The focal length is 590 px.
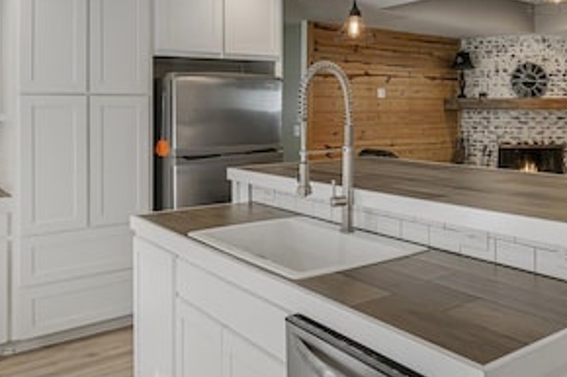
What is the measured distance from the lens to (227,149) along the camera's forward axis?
13.6ft

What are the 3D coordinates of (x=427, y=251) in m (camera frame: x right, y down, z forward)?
(0.51, 0.21, 2.05)

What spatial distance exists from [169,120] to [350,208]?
203 centimetres

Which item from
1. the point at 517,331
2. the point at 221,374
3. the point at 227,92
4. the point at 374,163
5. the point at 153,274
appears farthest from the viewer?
the point at 227,92

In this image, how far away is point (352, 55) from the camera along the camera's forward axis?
6.51 metres

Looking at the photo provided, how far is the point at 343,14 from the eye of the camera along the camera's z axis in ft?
18.7

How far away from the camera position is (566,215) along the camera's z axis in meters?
1.65

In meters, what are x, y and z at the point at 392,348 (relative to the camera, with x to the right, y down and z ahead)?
(0.25, 0.36, 1.38)

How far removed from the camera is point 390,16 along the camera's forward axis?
5.96 meters

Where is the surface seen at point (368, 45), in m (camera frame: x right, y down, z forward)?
(1.00, -1.67, 6.65)

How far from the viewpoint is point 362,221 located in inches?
96.4

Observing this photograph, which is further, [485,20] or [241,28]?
[485,20]

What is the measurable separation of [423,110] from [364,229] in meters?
5.25

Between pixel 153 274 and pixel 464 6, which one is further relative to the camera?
pixel 464 6

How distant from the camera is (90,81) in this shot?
388cm

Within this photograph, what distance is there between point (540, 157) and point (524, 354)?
6533 millimetres

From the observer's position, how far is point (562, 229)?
5.07 ft

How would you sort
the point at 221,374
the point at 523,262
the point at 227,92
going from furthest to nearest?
the point at 227,92, the point at 221,374, the point at 523,262

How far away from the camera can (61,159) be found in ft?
12.7

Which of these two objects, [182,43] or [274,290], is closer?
[274,290]

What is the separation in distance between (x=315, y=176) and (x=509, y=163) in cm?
516

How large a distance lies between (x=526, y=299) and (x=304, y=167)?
115 centimetres

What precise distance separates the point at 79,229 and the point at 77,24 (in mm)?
1272
